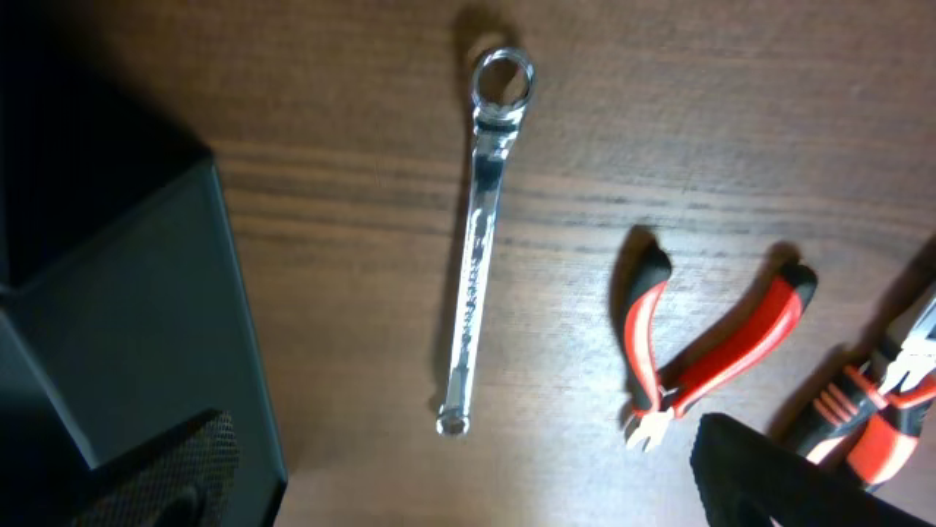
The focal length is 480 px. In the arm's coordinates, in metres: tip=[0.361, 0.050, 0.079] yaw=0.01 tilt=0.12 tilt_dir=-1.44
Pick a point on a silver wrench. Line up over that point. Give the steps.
Silver wrench: pixel (499, 119)
Spot straight below the gripper: (461, 239)
Error right in the image ≈ 0.011 m
Error up in the image ≈ 0.043 m
Image right, in the arm's axes = (cos(yaw), sin(yaw)) = (cos(0.01), sin(0.01)) = (1.000, 0.010)
Image up, in the arm's axes = (-sin(yaw), cos(yaw)) = (-0.010, 1.000)
Move = error right * image right + error up * image up = 0.011 * (1.000, 0.010) + 0.043 * (-0.010, 1.000) = (0.011, 0.043) m
Target = tip + move = (0.361, 0.050) + (0.011, 0.043) = (0.372, 0.093) m
Distance to move = sqrt(0.011^2 + 0.043^2) = 0.044 m
Lined up to begin with (within 0.02 m)? 0.044 >= 0.02, so no
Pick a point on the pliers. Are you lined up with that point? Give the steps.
Pliers: pixel (661, 404)
Spot straight below the gripper: (461, 239)
Error right in the image ≈ 0.086 m
Error up in the image ≈ -0.080 m
Image right, in the arm's axes = (cos(yaw), sin(yaw)) = (cos(0.01), sin(0.01)) = (1.000, 0.010)
Image up, in the arm's axes = (-sin(yaw), cos(yaw)) = (-0.010, 1.000)
Move = error right * image right + error up * image up = 0.086 * (1.000, 0.010) + (-0.080) * (-0.010, 1.000) = (0.087, -0.079) m
Target = tip + move = (0.361, 0.050) + (0.087, -0.079) = (0.448, -0.029) m
Distance to move = sqrt(0.087^2 + (-0.079)^2) = 0.118 m
Lined up (within 0.02 m)? 0.118 >= 0.02, so no
